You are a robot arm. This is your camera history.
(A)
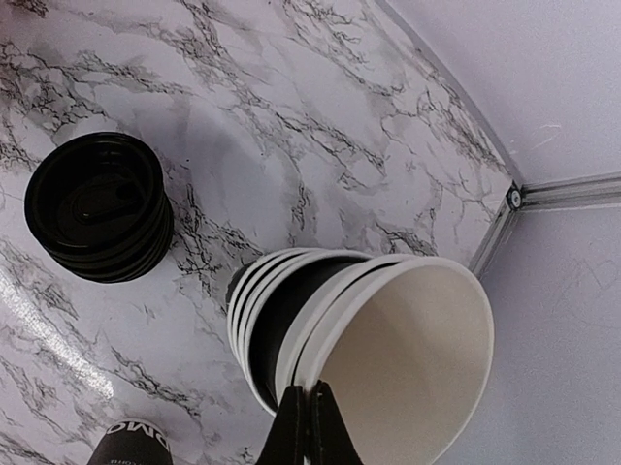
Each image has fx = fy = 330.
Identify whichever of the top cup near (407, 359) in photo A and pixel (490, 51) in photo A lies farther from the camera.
pixel (490, 51) in photo A

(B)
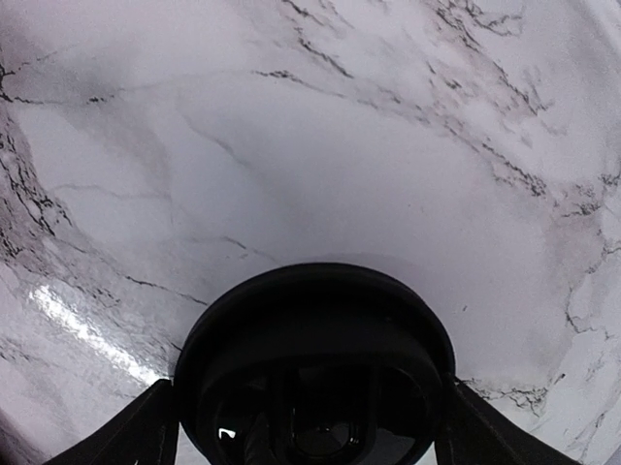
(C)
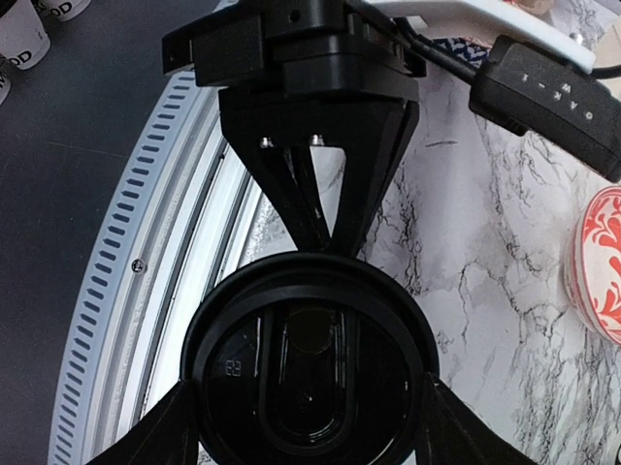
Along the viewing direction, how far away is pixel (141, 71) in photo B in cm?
7.8

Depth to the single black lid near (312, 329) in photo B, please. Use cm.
8.2

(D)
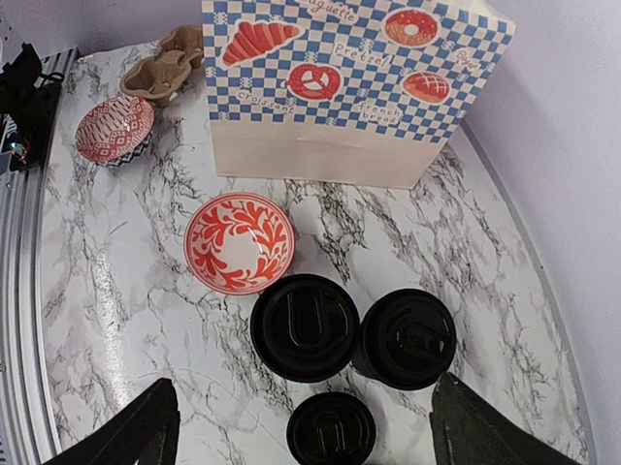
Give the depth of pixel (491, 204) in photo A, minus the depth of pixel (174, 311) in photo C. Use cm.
18.9

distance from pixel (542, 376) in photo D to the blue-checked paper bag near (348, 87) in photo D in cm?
47.5

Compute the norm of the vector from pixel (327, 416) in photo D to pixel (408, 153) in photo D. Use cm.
31.7

